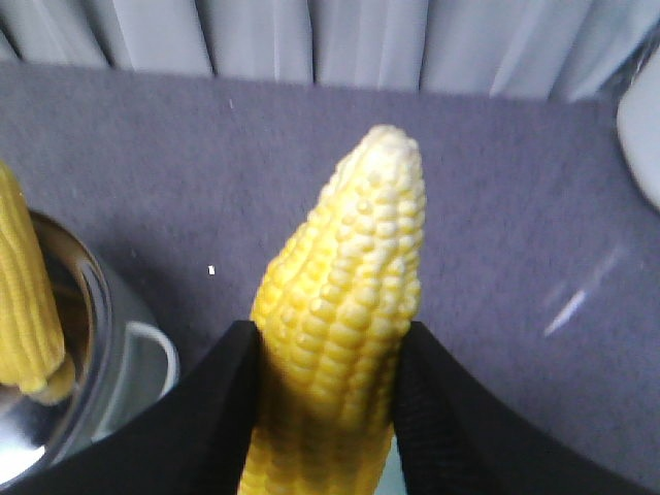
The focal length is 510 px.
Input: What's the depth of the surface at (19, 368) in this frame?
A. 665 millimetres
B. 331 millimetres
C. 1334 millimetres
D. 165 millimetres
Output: B. 331 millimetres
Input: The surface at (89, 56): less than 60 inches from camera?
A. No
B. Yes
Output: B. Yes
